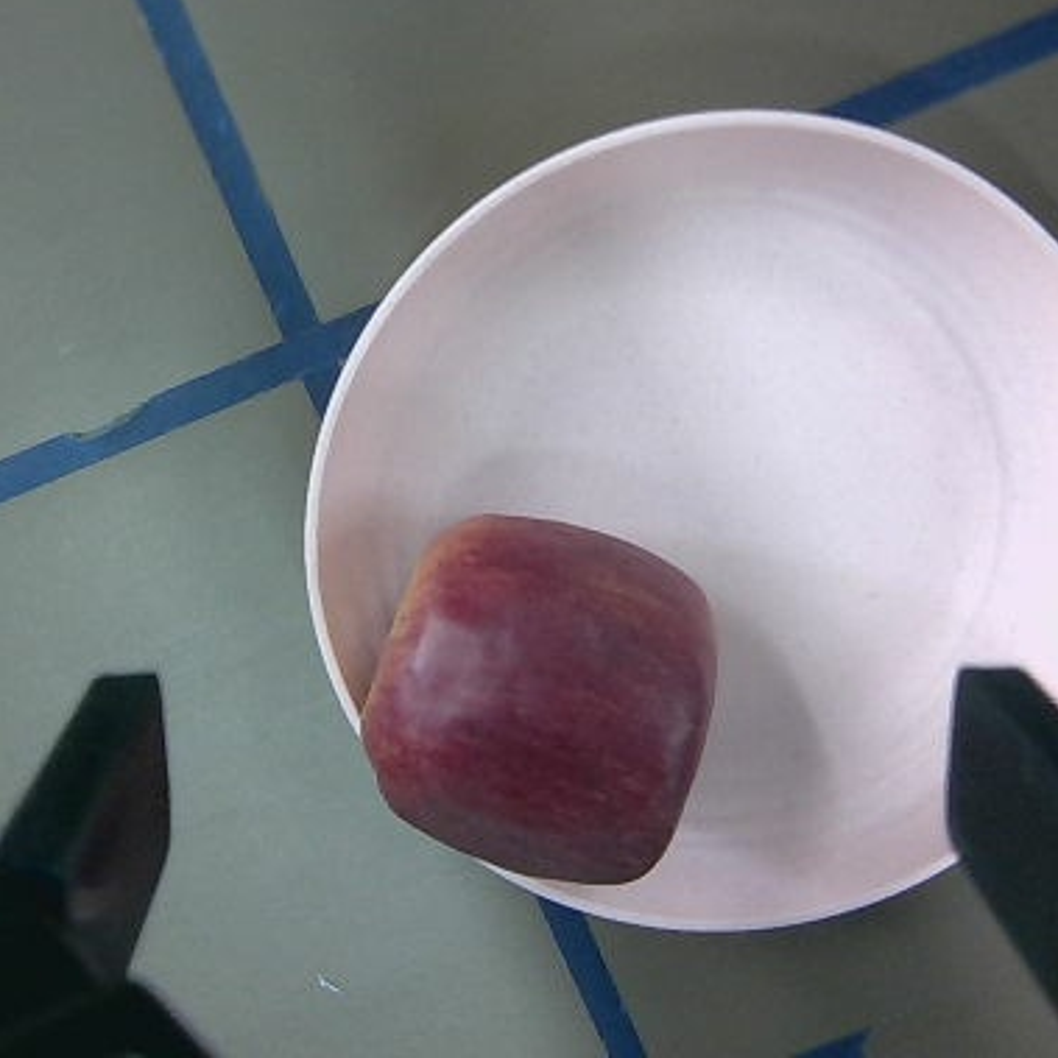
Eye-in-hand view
Find the true width of the apple at (545,674). Answer in mm. No need to be exact.
Answer: 67 mm
Given the plate at (757,344) and the apple at (545,674), return the one closer to the camera.
Answer: the apple
